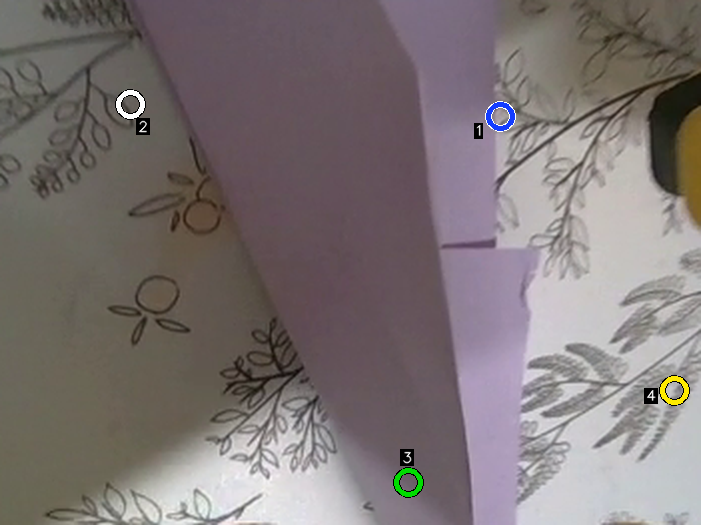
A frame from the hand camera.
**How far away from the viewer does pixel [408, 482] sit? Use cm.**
Approximately 12.2 centimeters

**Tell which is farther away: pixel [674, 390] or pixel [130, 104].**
Pixel [674, 390]

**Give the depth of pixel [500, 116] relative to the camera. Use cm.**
Approximately 13.7 centimeters

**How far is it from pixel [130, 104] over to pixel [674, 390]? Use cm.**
Approximately 12.4 centimeters

